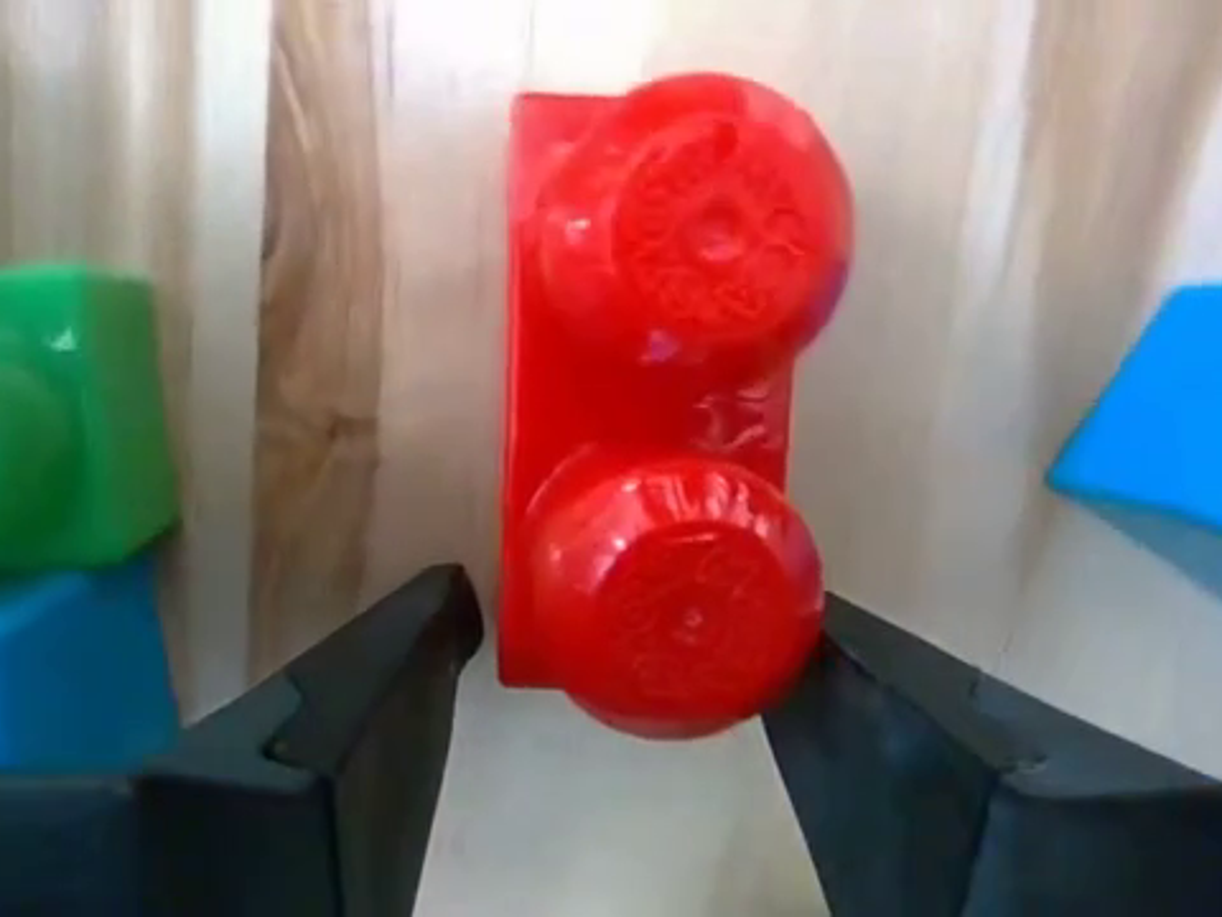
the red two-stud block near <670, 421> real width	3 cm
approx. length of the red two-stud block near <670, 421>	6 cm
